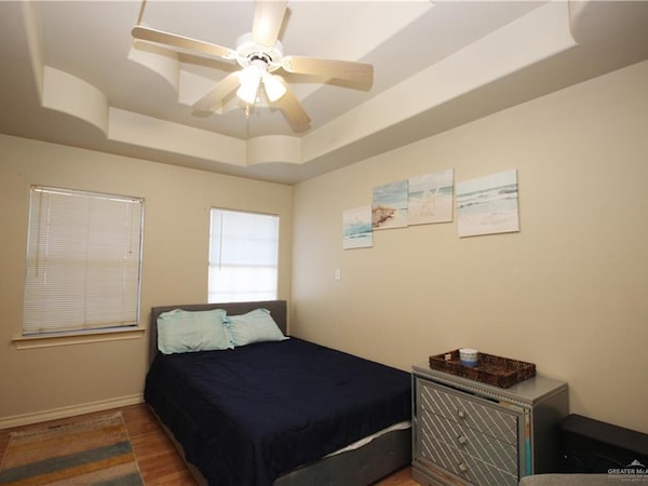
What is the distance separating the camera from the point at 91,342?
322 centimetres

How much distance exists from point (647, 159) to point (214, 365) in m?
3.05

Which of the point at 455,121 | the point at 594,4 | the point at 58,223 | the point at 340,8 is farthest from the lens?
the point at 58,223

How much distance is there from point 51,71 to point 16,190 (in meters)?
1.13

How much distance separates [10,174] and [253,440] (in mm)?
2975

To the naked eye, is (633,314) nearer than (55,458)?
Yes

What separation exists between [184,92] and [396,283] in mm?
2383

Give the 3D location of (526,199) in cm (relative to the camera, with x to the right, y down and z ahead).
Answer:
(128, -28, 224)

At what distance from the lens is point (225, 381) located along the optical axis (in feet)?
8.04

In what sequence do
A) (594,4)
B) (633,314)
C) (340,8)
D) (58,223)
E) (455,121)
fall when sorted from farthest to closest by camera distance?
1. (58,223)
2. (455,121)
3. (340,8)
4. (633,314)
5. (594,4)

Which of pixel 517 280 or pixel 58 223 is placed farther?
pixel 58 223

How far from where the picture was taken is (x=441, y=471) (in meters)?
2.10

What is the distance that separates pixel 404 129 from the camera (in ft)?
8.90

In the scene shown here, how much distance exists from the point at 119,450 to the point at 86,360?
1.05m

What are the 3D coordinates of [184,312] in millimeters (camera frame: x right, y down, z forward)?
(-1379, 686, 3490)

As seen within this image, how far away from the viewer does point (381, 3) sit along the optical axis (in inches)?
81.6

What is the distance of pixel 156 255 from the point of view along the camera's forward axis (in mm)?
3557

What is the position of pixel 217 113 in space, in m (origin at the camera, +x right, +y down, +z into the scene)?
(-0.96, -1.16, 3.19)

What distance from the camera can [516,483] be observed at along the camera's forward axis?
1.77 meters

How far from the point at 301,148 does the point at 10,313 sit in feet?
9.57

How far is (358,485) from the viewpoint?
6.70 feet

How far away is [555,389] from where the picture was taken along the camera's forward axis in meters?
1.91

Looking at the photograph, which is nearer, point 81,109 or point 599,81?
point 599,81
